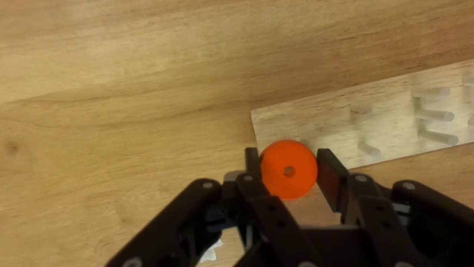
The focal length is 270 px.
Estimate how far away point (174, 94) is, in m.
0.189
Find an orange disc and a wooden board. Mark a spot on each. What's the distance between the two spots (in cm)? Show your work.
Orange disc: pixel (289, 167), depth ~ 16.6 cm
Wooden board: pixel (315, 119), depth ~ 18.0 cm
Difference across the image ~ 3.6 cm
Depth difference = 18.0 - 16.6 = 1.4 cm
Total distance = sqrt(difference across the image**2 + depth difference**2) = sqrt(3.6**2 + 1.4**2) = 3.9 cm
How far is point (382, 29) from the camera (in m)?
0.183
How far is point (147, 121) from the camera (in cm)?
19.2
